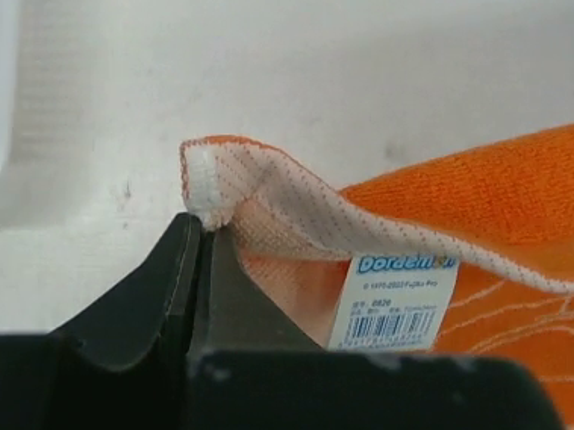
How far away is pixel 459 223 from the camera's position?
17.0cm

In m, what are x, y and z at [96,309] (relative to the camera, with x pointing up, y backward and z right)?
(-0.014, -0.088, -0.028)

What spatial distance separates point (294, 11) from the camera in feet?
1.450

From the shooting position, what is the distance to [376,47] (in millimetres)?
447

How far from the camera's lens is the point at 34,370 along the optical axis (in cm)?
3.3

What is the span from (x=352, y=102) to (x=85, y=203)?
0.208 meters

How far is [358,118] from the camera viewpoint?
442 millimetres

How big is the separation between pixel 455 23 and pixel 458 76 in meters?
0.041

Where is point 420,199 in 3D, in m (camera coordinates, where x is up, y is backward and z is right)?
(0.005, -0.165, 0.035)

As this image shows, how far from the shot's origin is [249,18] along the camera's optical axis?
43.8 centimetres

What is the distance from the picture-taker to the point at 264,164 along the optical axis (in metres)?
0.139

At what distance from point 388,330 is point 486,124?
1.067 ft

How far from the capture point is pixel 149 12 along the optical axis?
0.431 metres

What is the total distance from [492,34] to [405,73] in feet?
0.246

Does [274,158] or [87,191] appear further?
[87,191]

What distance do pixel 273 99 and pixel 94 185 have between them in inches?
5.71

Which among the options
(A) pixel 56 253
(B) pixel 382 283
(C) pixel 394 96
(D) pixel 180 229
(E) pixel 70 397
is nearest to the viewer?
(E) pixel 70 397

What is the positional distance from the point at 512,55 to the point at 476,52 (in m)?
0.028

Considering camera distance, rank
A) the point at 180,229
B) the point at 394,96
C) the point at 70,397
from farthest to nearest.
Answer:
the point at 394,96 > the point at 180,229 > the point at 70,397

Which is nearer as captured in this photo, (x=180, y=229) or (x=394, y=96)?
(x=180, y=229)

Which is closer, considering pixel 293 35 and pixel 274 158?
pixel 274 158

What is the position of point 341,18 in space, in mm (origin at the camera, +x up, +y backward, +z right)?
(148, -445, 41)

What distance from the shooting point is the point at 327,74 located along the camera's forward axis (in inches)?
17.39
